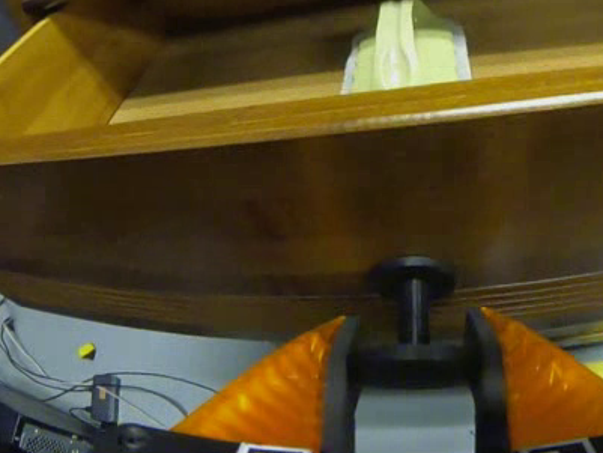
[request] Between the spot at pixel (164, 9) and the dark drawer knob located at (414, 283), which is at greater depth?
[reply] the spot at pixel (164, 9)
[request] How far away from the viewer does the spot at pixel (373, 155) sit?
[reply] ~11.3 cm
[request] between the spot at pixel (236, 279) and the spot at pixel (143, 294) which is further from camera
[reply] the spot at pixel (143, 294)
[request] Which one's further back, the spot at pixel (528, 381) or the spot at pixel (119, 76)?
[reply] the spot at pixel (119, 76)
